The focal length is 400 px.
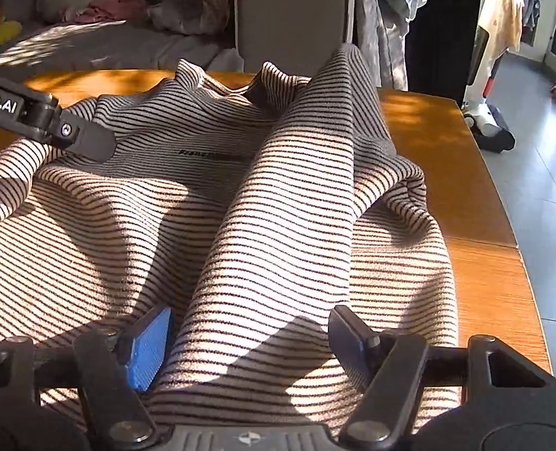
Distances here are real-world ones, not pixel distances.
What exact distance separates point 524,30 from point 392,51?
3.014 meters

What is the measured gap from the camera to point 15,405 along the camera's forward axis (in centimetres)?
5.5

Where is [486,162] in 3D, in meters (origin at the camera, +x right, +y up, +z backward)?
(0.830, 0.245, -1.438)

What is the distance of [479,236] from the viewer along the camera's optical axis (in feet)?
0.792

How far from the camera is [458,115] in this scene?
399 millimetres

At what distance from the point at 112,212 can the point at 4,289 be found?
64 millimetres

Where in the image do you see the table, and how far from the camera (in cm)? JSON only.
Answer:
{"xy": [461, 154], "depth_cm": 32.9}

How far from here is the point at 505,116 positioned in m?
1.849

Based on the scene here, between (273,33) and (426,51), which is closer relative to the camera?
(273,33)

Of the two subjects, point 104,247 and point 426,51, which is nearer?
point 104,247

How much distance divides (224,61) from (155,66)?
176mm

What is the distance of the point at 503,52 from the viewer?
134.0 cm

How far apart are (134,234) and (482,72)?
164.3 cm

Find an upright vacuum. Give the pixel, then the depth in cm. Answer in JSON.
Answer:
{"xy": [489, 111], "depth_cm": 157.0}

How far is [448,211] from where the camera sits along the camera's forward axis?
26.1 centimetres

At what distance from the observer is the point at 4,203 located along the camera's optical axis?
18.0cm

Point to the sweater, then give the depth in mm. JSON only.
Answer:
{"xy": [115, 219], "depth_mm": 177}

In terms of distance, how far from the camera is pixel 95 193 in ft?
0.618

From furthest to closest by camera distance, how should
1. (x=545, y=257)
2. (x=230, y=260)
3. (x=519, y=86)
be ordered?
1. (x=519, y=86)
2. (x=545, y=257)
3. (x=230, y=260)

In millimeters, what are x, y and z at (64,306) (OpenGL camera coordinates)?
(-88, -34, -150)
